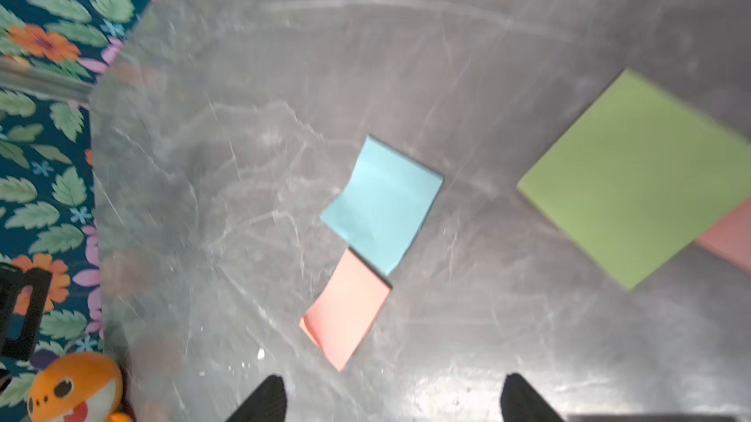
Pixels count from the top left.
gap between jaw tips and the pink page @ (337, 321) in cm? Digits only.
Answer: 17.3
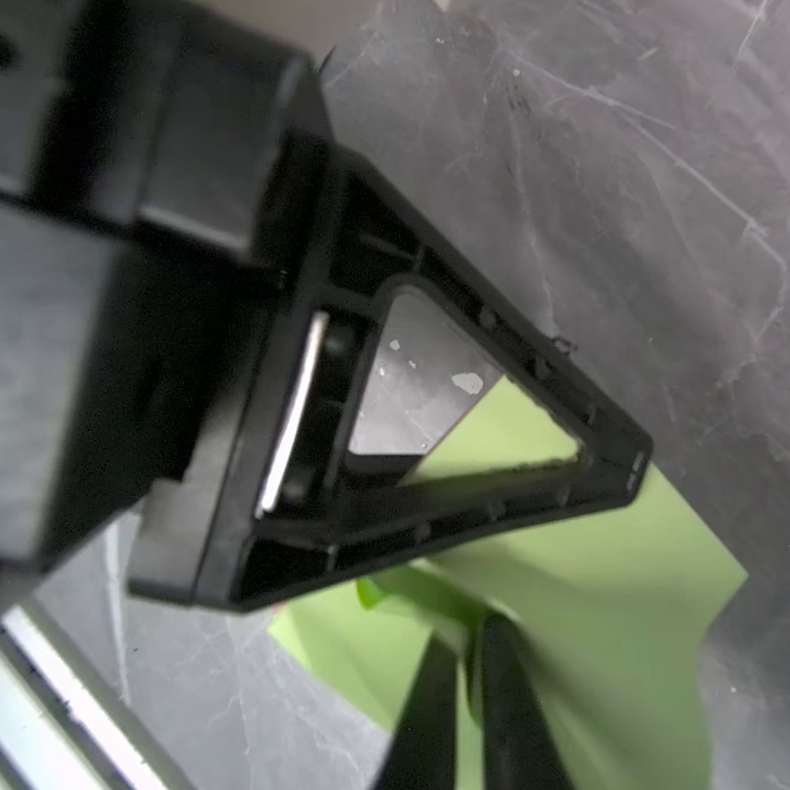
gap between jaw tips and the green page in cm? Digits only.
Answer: 3.5
